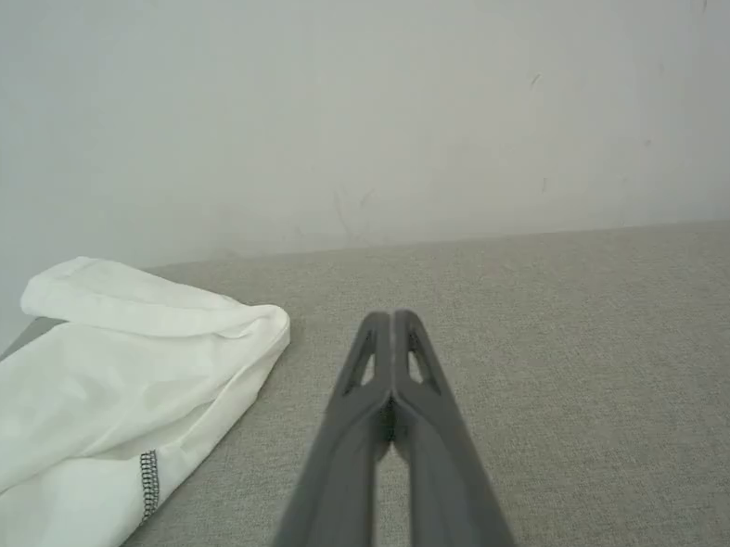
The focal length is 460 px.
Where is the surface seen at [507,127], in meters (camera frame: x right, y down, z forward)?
(0.166, -0.171, 0.519)

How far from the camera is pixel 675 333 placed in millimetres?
290

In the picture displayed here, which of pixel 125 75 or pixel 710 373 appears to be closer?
pixel 710 373

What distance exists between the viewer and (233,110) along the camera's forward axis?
0.515m

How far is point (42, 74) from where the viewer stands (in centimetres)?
49.6

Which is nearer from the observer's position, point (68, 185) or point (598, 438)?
point (598, 438)

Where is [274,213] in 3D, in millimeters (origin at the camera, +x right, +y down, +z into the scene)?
(-116, -75, 592)

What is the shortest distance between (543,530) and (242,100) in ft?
1.589

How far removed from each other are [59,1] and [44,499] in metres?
0.460

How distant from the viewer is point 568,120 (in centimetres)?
51.3

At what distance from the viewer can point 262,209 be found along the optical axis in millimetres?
589

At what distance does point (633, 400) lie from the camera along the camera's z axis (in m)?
0.249

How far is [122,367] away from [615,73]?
550 mm

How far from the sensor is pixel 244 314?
332 mm

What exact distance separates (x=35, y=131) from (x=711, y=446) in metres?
0.680

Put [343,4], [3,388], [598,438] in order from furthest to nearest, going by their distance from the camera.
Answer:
[343,4] > [3,388] > [598,438]

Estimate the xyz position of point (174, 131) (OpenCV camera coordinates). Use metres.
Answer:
(-0.216, -0.161, 0.531)

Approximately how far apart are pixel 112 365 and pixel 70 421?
4.7cm

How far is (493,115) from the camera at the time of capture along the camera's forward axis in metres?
0.512

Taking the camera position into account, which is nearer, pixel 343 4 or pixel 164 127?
pixel 343 4

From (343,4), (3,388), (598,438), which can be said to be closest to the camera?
(598,438)

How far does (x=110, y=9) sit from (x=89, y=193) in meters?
0.220

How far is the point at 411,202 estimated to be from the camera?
0.579m
